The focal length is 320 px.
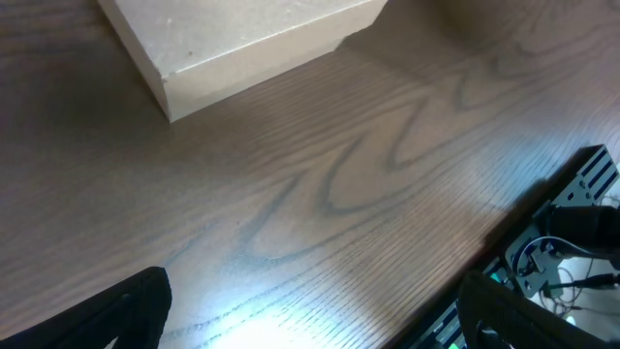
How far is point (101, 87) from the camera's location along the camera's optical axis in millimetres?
264

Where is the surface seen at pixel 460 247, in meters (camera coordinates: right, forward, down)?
(0.180, 0.381, 0.088)

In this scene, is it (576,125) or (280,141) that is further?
(576,125)

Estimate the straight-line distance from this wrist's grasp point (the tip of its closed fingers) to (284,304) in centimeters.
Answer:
22.0

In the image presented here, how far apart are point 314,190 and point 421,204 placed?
0.14 meters

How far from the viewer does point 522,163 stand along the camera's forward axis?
0.44 metres

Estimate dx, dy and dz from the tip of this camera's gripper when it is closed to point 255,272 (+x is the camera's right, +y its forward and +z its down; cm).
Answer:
(-5.2, 19.4, 5.6)

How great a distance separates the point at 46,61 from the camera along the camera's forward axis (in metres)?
0.25

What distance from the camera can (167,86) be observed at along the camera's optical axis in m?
0.19

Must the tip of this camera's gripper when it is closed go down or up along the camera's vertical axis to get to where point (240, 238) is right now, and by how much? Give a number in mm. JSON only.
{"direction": "down", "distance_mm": 25}

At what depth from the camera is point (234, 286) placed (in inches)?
11.07

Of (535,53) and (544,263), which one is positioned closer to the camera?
(544,263)

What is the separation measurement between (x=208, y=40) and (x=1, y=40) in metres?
0.18

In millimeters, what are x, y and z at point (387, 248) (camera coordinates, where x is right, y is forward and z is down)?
(82, 344, 80)

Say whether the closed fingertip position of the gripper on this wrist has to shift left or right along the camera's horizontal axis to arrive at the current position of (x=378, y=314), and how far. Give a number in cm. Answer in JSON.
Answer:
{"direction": "right", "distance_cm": 7.0}

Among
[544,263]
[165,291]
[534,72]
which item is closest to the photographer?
[165,291]

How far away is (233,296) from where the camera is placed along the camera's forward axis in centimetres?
28.0

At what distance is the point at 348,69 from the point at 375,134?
0.08 m

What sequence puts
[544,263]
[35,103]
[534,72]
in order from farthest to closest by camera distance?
1. [534,72]
2. [544,263]
3. [35,103]

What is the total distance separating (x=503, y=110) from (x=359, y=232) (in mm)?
289

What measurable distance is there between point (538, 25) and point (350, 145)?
414mm

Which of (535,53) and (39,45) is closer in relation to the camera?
(39,45)

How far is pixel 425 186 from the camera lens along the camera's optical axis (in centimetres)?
37.4

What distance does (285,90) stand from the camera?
0.33 m

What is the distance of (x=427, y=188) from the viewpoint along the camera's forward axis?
37.5cm

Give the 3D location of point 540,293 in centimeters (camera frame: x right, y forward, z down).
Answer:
(28.4, 38.9, 14.7)

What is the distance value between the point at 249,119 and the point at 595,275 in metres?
0.50
